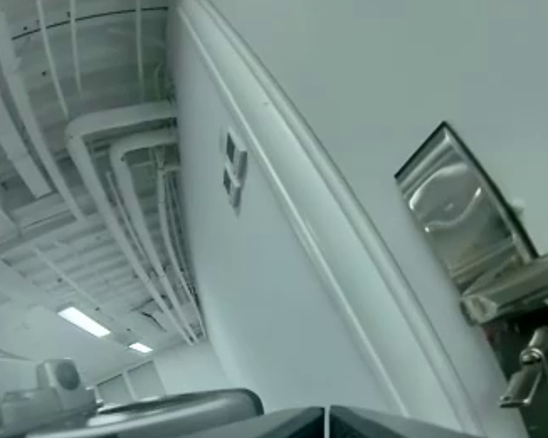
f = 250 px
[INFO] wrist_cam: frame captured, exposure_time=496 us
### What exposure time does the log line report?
496 us

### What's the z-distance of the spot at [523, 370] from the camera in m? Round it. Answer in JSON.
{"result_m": 0.11}

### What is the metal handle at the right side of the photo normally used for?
It is used for opening and closing a door.

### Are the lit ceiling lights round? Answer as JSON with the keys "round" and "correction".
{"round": false, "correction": "The lit ceiling lights are rectangular, not round."}

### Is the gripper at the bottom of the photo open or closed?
The gripper is closed, with its finger tips almost touching.

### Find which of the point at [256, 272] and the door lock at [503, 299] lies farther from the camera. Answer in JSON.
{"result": "point at [256, 272]"}

